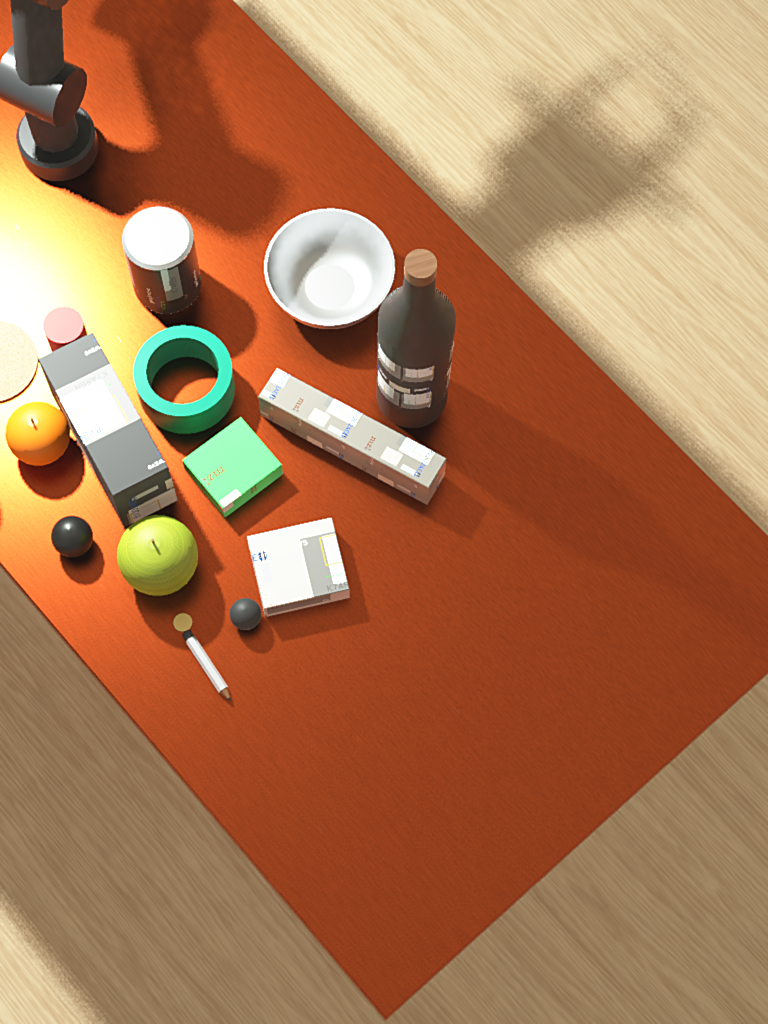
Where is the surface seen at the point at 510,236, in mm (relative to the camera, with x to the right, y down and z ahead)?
(201, -438, 2901)

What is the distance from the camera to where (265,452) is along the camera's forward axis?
1.898 metres

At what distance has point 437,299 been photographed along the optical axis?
1734 millimetres

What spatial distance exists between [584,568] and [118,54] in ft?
2.631

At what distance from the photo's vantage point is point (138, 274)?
1905mm

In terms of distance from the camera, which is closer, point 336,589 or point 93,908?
point 336,589

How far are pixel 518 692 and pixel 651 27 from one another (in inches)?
62.22

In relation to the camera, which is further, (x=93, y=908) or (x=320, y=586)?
(x=93, y=908)

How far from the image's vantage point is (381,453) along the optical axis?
1.874 meters

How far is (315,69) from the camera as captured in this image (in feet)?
9.846

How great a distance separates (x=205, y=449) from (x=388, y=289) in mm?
259

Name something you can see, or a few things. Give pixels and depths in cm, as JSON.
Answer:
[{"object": "bottle", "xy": [415, 346], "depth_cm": 175.8}, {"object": "bowl", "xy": [329, 268], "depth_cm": 199.8}]

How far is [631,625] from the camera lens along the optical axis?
1.868 metres

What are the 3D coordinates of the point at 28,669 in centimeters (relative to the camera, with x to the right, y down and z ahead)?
(-51.6, 22.9, 265.0)

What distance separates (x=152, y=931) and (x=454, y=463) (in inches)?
37.62

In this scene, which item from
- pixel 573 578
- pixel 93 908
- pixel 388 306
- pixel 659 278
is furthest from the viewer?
pixel 659 278

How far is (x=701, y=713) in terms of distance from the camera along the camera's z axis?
6.030ft

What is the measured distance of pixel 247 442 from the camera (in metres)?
1.901
